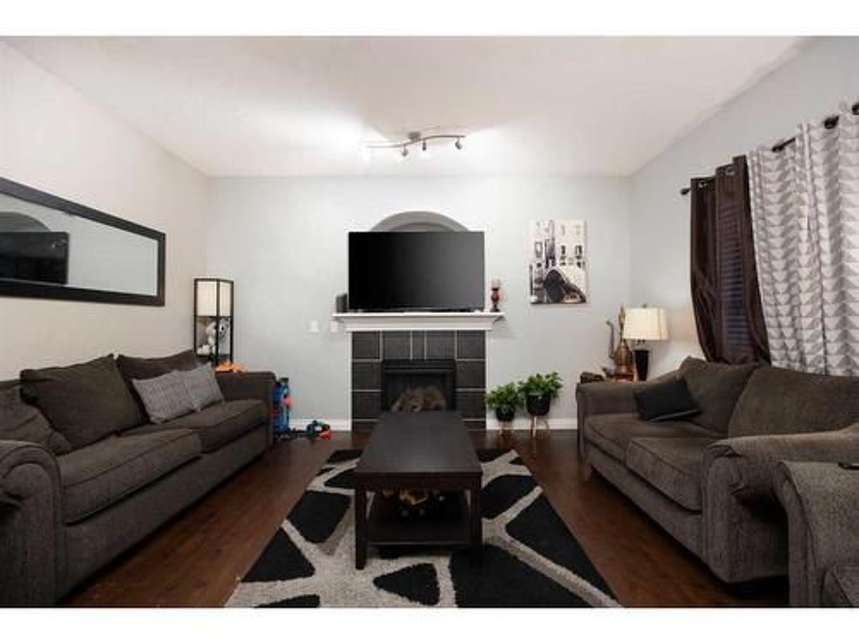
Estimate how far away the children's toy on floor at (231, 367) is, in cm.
389.0
